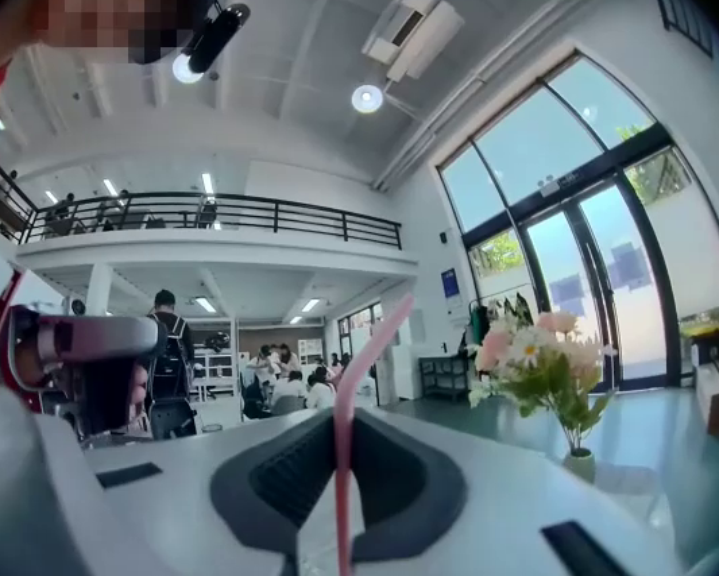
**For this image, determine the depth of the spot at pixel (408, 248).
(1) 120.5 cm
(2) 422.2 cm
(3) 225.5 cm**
(2) 422.2 cm

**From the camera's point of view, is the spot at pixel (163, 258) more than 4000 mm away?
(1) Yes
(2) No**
(2) No

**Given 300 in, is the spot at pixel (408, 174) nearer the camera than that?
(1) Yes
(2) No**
(1) Yes

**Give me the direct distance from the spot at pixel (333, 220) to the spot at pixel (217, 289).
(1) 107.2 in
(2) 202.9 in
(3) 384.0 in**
(1) 107.2 in

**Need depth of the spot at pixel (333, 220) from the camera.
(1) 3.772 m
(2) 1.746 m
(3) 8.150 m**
(1) 3.772 m

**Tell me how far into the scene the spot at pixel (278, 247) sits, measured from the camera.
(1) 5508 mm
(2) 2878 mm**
(2) 2878 mm

